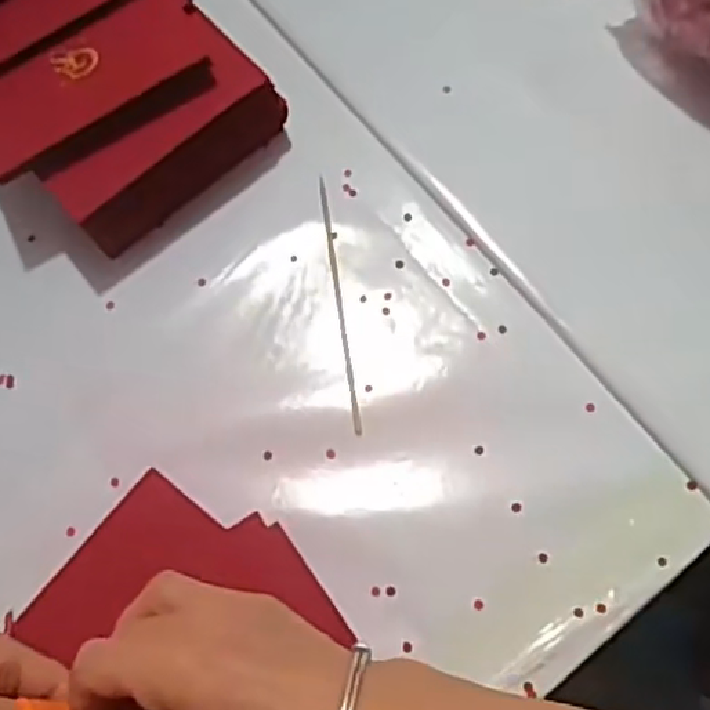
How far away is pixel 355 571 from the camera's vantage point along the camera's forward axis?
1.556 ft

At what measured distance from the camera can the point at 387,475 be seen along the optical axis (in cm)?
49.4

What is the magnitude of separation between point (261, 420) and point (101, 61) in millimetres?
230

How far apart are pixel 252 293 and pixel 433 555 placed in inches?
7.33

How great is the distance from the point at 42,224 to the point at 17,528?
0.19 m

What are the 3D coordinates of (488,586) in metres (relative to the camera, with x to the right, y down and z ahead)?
(0.071, 0.123, 0.479)

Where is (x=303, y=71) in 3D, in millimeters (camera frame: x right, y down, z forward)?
(-35, -190, 577)

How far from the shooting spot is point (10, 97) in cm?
50.0

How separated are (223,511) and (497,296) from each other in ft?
0.67

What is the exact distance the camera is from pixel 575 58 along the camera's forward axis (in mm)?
570

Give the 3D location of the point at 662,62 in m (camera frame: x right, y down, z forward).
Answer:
(0.202, -0.192, 0.571)

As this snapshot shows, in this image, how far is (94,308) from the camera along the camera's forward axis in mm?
533

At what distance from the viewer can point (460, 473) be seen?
0.50 metres

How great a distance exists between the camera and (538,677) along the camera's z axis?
0.47m

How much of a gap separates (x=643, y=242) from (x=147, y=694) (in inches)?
14.76

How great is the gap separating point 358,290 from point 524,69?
0.19m

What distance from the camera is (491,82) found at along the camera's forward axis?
0.57 metres

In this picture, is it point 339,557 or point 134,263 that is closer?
point 339,557

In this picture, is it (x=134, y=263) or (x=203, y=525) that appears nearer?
(x=203, y=525)

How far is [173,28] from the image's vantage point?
0.51 meters
